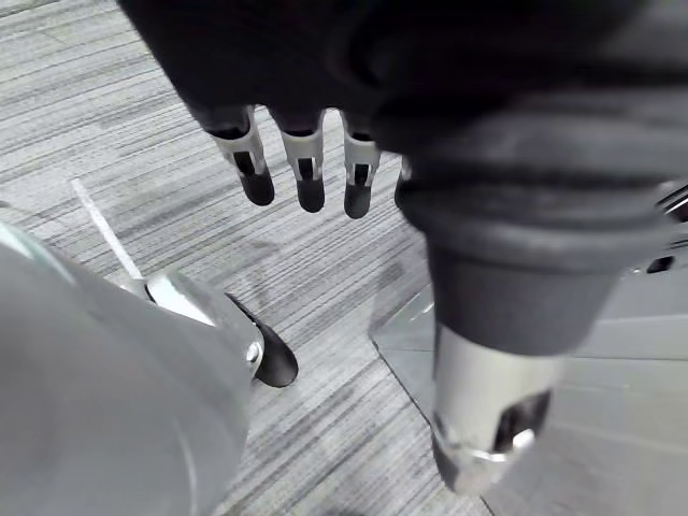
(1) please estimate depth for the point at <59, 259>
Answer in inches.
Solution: I'd estimate 4.8 inches.
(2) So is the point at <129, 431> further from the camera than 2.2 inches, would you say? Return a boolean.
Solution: true
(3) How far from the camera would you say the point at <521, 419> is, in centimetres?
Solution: Approximately 6.1 centimetres.
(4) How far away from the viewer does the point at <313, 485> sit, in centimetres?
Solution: Roughly 50.8 centimetres from the viewpoint.
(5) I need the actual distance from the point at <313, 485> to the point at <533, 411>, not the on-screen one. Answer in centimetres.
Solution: I'd say 55.3 centimetres.
